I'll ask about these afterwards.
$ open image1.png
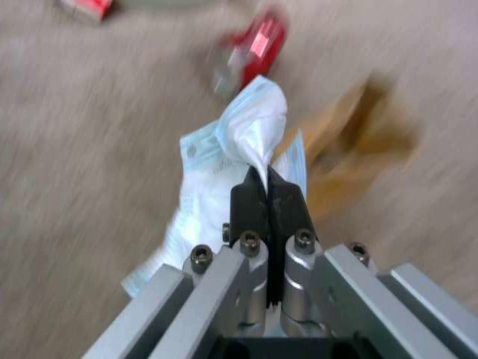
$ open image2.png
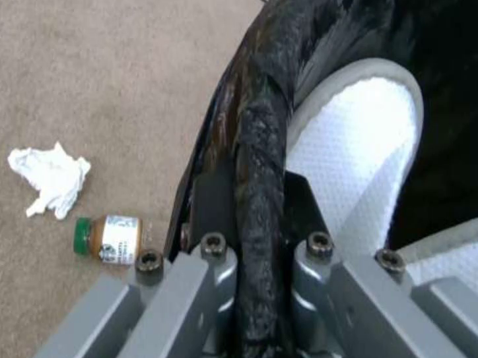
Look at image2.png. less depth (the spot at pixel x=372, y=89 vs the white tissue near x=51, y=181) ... spot at pixel x=372, y=89
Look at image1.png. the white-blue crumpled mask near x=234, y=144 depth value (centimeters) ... 14.7
